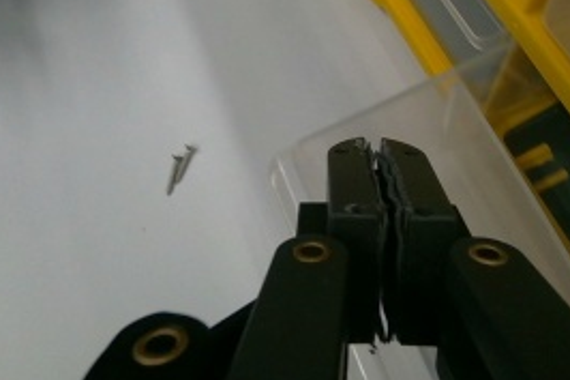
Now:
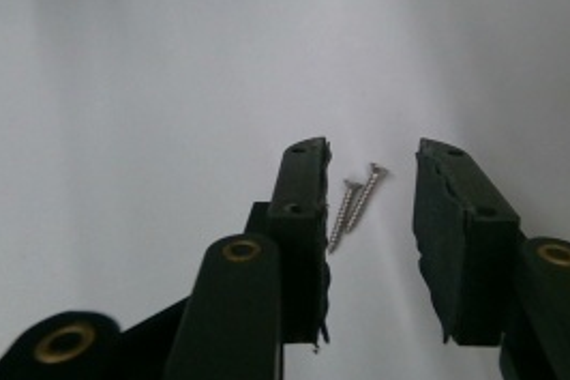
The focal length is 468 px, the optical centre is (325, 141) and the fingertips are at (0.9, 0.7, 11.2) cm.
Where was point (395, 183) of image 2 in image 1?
[200, 155]
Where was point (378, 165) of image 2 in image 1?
[189, 145]
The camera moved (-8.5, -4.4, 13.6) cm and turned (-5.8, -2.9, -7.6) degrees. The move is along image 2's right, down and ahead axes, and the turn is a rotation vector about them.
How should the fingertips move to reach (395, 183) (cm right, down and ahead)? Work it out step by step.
Match in image 1: (200, 155)
Lens distortion: small
With the camera's turn undone = (200, 155) rotated by (5.8, 2.9, 7.6) degrees = (227, 93)
Disparity in x = 227 - 395 = -168 px
Pixels from centre = 227 - 325 = -98 px
Depth = (focal length * move right - pixels from centre * move ahead) / disparity = (468 * (-8.5) - (-98) * 13.6) / (-168) = (-3978 - (-1332.8)) / (-168) = -2645.2 / (-168) = 15.7 cm
Right of the camera = (x - centre x) * depth / focal length = (395 - 325) * 15.7 / 468 = 2.3 cm
Down from the camera = (y - centre y) * depth / focal length = (183 - 141) * 15.7 / 468 = 1.4 cm
From the fingertips = (right, down, depth) - fingertips = (2.3, 1.4, 15.7) - (0.9, 0.7, 11.2) = (1.4, 0.7, 4.5) cm
If I closed now, would that point be between the fingertips? no
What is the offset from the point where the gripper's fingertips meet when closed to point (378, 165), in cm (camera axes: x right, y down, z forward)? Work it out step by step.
Match in image 1: (189, 145)
Lens distortion: small
With the camera's turn undone = (189, 145) rotated by (5.8, 2.9, 7.6) degrees = (217, 82)
Disparity in x = 217 - 378 = -161 px
Pixels from centre = 217 - 325 = -108 px
Depth = (focal length * move right - pixels from centre * move ahead) / disparity = (468 * (-8.5) - (-108) * 13.6) / (-161) = (-3978 - (-1468.8)) / (-161) = -2509.2 / (-161) = 15.6 cm
Right of the camera = (x - centre x) * depth / focal length = (378 - 325) * 15.6 / 468 = 1.8 cm
Down from the camera = (y - centre y) * depth / focal length = (165 - 141) * 15.6 / 468 = 0.8 cm
From the fingertips = (right, down, depth) - fingertips = (1.8, 0.8, 15.6) - (0.9, 0.7, 11.2) = (0.9, 0.1, 4.4) cm
If I closed now, would that point be between the fingertips? no
